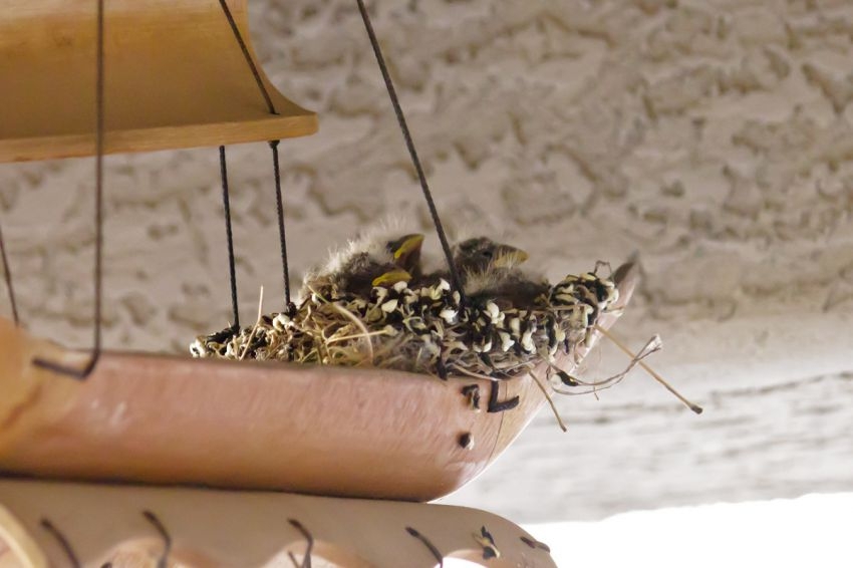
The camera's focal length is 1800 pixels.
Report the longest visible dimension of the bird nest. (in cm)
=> 14 cm
